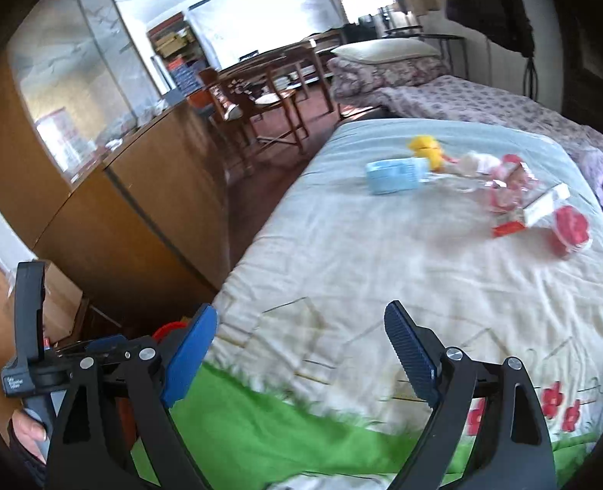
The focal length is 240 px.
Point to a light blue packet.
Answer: <397, 174>
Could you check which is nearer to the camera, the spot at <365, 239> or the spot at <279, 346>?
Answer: spot at <279, 346>
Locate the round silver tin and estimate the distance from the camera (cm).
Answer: round silver tin not found
